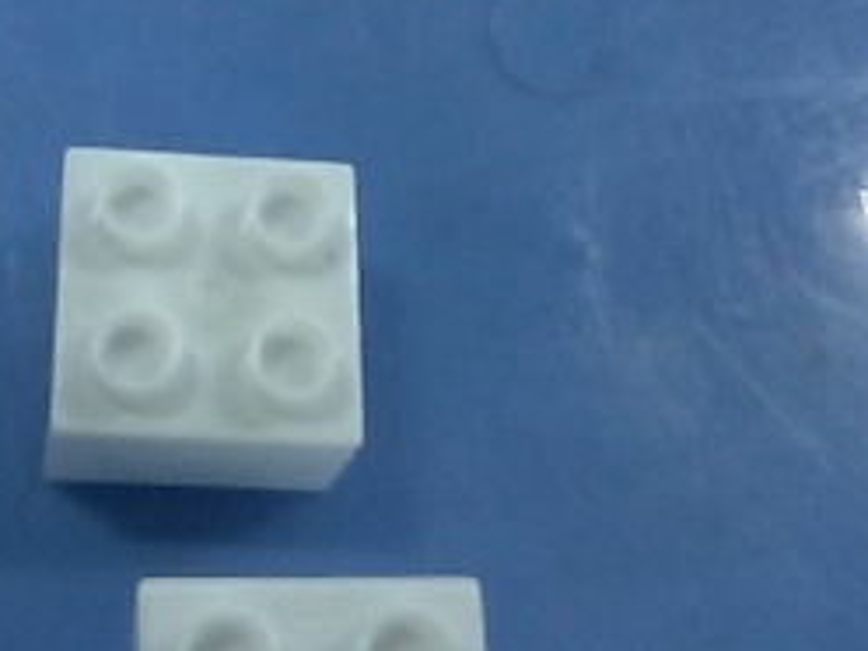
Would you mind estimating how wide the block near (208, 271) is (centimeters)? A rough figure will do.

Around 3 centimeters, I'd say.

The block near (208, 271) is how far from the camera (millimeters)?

169 millimeters or so.

